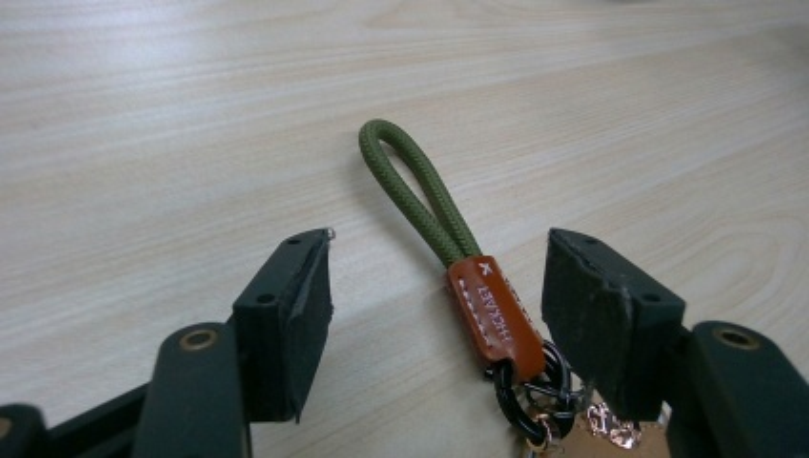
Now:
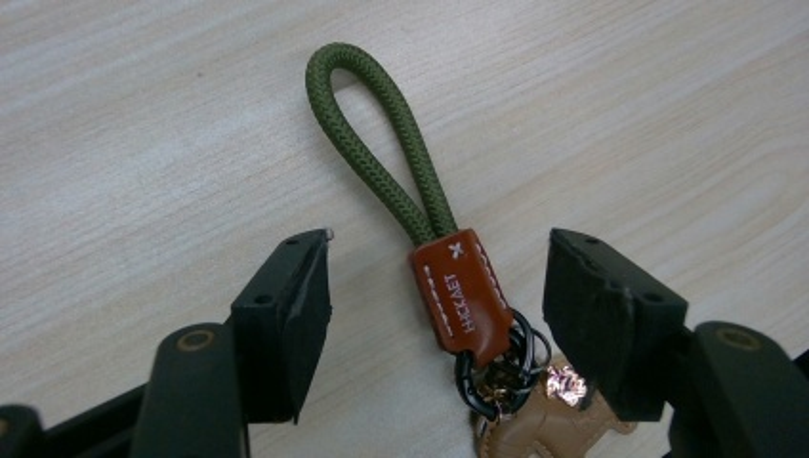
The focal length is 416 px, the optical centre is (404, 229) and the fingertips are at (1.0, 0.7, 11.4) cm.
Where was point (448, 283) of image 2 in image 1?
[482, 294]
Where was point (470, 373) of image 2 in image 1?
[510, 387]
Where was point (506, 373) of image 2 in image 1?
[545, 394]
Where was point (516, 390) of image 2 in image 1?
[559, 412]
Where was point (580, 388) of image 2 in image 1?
[630, 432]
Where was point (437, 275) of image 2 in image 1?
[471, 287]
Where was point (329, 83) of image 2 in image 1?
[377, 140]
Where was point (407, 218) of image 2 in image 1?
[438, 244]
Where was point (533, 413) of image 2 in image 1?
[582, 450]
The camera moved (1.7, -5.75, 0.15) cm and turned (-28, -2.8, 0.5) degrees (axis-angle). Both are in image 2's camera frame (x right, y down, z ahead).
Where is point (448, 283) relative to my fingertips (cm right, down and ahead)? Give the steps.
In image 1: (482, 294)
Lens distortion: small
With the camera's turn undone = (482, 294) rotated by (28, 2.8, -0.5) degrees = (507, 83)
Disparity in y = 83 - 283 = -200 px
Pixels from centre = 83 - 229 = -146 px
Depth = (focal length * move down - pixels from centre * move ahead) / disparity = (416 * (-5.75) - (-146) * 0.15) / (-200) = (-2392 - (-21.9)) / (-200) = -2370.1 / (-200) = 11.9 cm
Right of the camera = (x - centre x) * depth / focal length = (448 - 404) * 11.9 / 416 = 1.3 cm
Down from the camera = (y - centre y) * depth / focal length = (283 - 229) * 11.9 / 416 = 1.5 cm
From the fingertips = (right, down, depth) - fingertips = (1.3, 1.5, 11.9) - (1.0, 0.7, 11.4) = (0.3, 0.8, 0.5) cm
Between the fingers? yes
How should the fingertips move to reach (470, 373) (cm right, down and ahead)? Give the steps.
In image 1: (510, 387)
Lens distortion: small
With the camera's turn undone = (510, 387) rotated by (28, 2.8, -0.5) degrees = (526, 176)
Disparity in y = 176 - 373 = -197 px
Pixels from centre = 176 - 229 = -53 px
Depth = (focal length * move down - pixels from centre * move ahead) / disparity = (416 * (-5.75) - (-53) * 0.15) / (-197) = (-2392 - (-7.95)) / (-197) = -2384.05 / (-197) = 12.1 cm
Right of the camera = (x - centre x) * depth / focal length = (470 - 404) * 12.1 / 416 = 1.9 cm
Down from the camera = (y - centre y) * depth / focal length = (373 - 229) * 12.1 / 416 = 4.2 cm
From the fingertips = (right, down, depth) - fingertips = (1.9, 4.2, 12.1) - (1.0, 0.7, 11.4) = (0.9, 3.5, 0.7) cm
Between the fingers? no
